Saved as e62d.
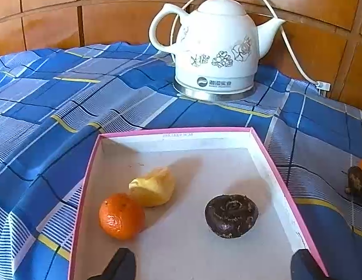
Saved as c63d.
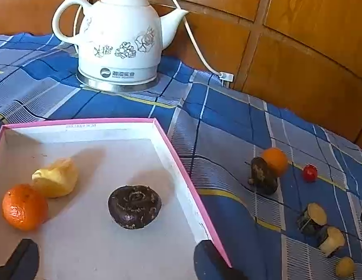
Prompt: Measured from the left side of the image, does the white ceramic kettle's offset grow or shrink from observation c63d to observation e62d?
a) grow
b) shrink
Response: a

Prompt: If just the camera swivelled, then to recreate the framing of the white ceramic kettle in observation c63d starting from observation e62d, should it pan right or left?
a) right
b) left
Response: a

